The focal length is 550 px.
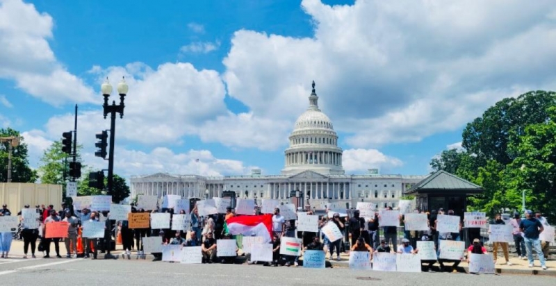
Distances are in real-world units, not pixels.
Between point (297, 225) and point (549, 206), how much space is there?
29.9 m

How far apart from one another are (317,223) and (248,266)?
3.74m

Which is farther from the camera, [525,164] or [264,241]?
[525,164]

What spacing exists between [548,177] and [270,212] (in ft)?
93.7

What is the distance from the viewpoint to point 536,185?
4416 cm

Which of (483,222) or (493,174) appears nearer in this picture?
(483,222)

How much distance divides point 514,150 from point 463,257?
38.0 meters

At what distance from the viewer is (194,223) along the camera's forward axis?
22516 millimetres

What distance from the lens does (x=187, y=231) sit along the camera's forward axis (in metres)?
24.2

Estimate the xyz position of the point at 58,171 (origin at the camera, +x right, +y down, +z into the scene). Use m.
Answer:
(-24.97, 3.27, 62.50)

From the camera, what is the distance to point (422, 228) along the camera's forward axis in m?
20.7

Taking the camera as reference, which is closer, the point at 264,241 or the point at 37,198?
the point at 264,241

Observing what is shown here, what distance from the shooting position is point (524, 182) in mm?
44656

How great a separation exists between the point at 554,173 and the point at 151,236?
33746mm

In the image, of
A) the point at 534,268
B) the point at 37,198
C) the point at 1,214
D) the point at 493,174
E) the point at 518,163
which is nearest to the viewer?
the point at 534,268

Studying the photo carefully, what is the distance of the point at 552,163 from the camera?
4288 cm

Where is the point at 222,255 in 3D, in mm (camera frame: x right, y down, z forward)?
(-2005, 4023, 19734)

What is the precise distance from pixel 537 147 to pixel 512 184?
4.38m

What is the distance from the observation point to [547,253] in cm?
2214

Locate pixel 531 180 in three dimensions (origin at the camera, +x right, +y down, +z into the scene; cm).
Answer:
(2029, 298, 4409)

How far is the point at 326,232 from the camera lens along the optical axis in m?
20.3

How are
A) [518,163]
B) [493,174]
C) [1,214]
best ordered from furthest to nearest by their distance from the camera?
[493,174]
[518,163]
[1,214]

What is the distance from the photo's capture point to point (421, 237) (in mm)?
21406
